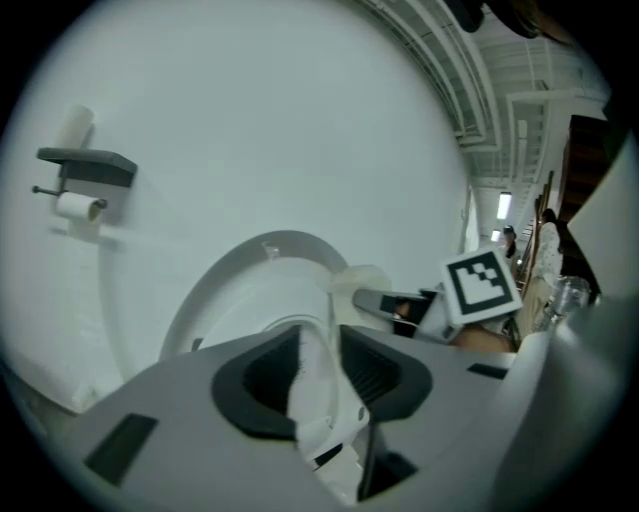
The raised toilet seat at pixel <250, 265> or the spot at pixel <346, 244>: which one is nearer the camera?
raised toilet seat at pixel <250, 265>
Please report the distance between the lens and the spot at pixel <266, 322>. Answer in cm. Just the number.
21.0
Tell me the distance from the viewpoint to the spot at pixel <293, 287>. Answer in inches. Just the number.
9.5
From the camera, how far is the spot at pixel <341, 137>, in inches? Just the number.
15.5
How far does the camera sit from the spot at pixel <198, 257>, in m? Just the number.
0.264
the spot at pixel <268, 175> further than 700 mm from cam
no
